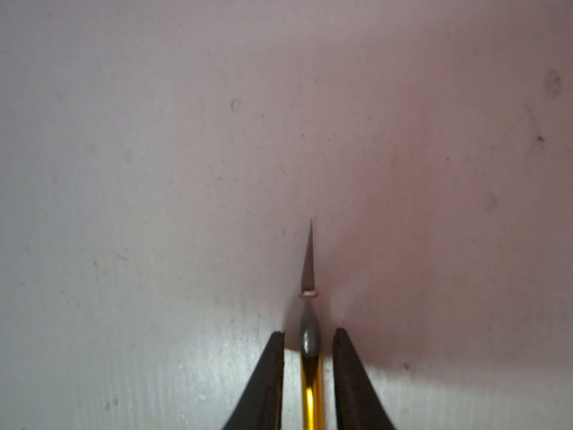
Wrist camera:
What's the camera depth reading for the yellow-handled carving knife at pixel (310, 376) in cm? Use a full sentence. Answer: The depth at the yellow-handled carving knife at pixel (310, 376) is 9 centimeters.
